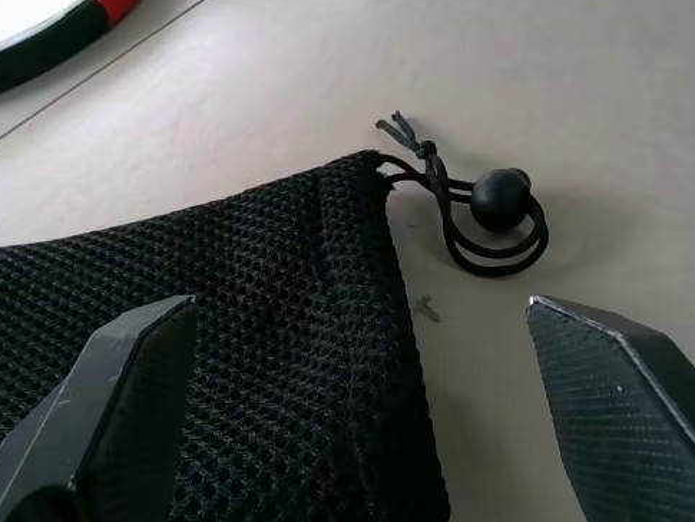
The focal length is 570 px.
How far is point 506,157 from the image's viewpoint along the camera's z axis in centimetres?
18.1

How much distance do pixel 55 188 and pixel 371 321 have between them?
152mm

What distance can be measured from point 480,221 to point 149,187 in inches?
4.70

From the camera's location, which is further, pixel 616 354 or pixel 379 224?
pixel 379 224

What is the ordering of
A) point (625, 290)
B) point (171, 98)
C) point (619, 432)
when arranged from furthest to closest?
point (171, 98), point (625, 290), point (619, 432)

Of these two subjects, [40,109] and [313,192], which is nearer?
[313,192]

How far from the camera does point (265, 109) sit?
0.231 metres

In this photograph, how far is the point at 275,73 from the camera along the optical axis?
0.823 ft

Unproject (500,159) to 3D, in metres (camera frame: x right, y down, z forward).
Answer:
(0.048, -0.031, 0.180)

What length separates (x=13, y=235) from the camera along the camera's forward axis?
7.82 inches

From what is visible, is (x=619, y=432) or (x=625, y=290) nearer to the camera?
(x=619, y=432)

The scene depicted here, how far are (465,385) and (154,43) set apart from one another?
0.252 metres

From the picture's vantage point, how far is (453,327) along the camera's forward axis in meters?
0.140

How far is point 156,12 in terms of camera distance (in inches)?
12.38

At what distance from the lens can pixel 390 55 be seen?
244 mm

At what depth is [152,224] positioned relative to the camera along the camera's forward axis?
16.9 centimetres

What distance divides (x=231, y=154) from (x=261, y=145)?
0.012 meters

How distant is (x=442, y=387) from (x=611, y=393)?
56mm

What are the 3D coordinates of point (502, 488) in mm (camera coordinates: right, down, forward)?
(30, 44, 110)

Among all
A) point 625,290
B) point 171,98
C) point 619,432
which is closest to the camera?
point 619,432

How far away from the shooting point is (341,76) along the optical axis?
0.238 meters

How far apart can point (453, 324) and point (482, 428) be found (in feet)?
0.094

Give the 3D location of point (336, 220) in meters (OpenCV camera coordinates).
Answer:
(-0.003, -0.011, 0.156)
